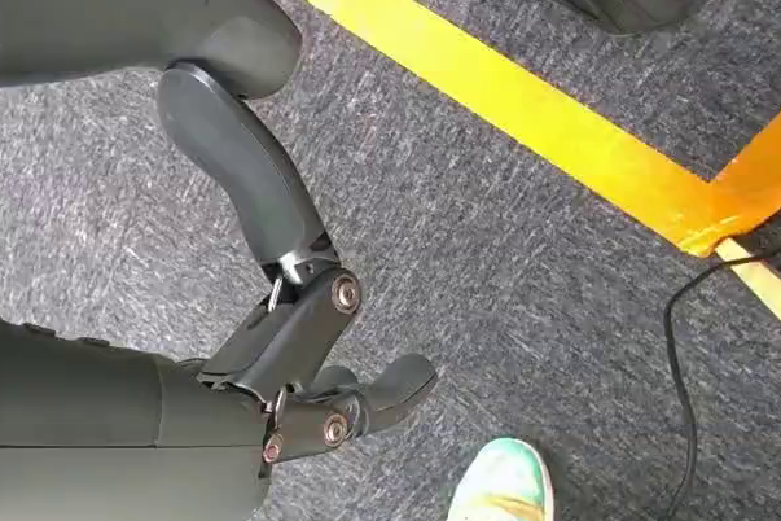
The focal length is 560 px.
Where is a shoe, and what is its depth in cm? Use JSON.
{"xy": [500, 503], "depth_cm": 59.1}
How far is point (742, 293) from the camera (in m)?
0.526
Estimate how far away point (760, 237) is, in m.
0.508
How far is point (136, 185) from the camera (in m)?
0.811
